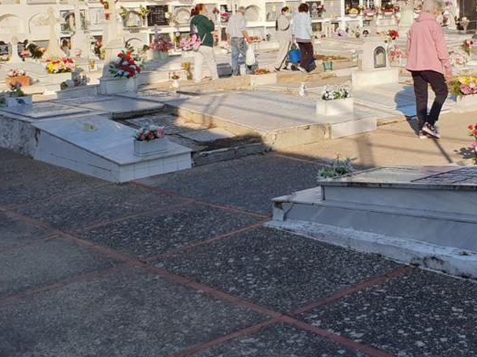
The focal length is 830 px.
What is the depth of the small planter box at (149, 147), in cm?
963.3
